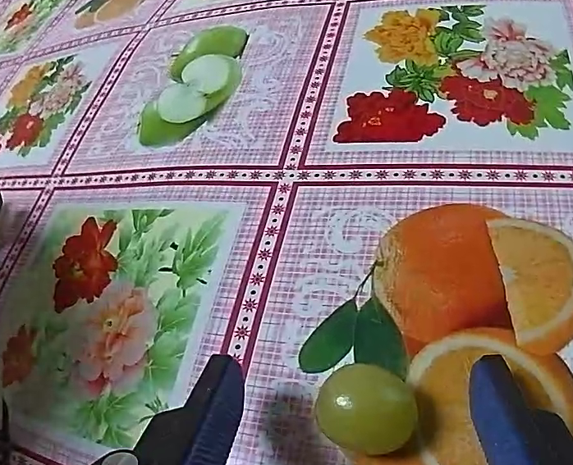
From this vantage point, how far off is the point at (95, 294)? Maybe 17.7 centimeters.
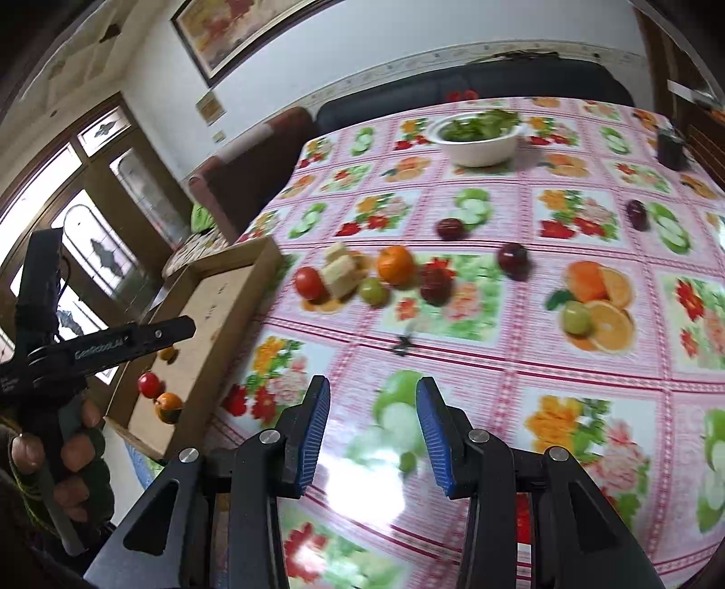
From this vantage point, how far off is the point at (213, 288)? Maybe 38.6 centimeters.
